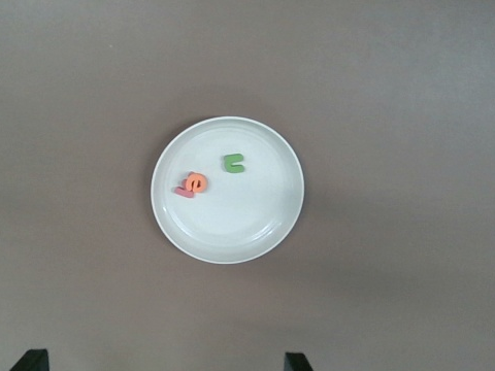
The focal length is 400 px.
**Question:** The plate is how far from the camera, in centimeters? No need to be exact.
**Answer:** 55 centimeters.

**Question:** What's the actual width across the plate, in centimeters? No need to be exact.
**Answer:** 20 centimeters.

